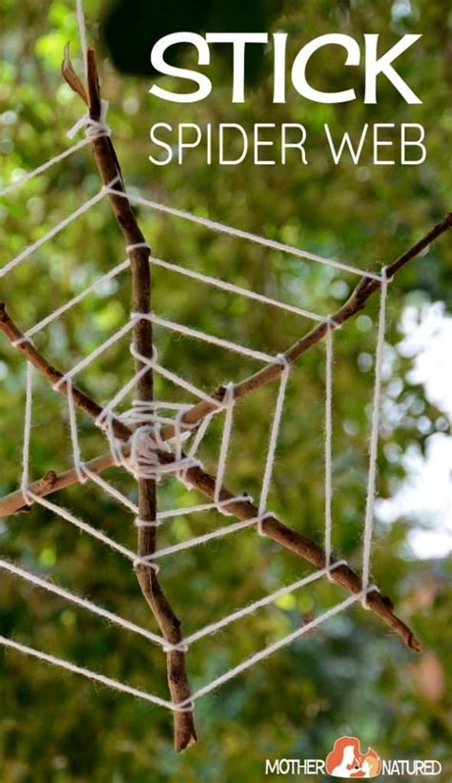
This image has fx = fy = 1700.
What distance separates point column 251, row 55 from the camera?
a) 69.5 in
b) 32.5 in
b)
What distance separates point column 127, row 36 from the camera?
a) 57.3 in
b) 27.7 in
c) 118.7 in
b)
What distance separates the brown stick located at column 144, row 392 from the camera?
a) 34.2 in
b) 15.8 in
a)
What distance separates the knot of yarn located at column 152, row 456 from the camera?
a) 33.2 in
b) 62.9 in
a)
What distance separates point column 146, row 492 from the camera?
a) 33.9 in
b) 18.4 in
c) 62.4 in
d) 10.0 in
a)
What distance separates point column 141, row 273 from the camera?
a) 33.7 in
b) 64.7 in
a)
